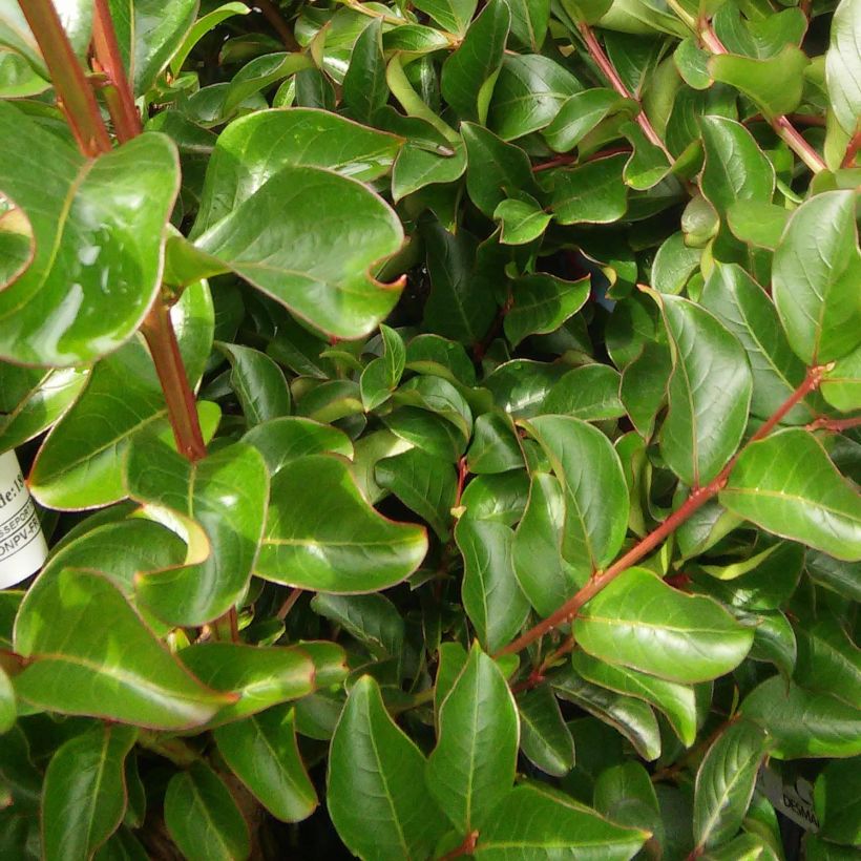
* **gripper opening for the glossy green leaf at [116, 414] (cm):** 3
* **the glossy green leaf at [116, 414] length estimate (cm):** 7
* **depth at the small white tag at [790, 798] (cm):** 49
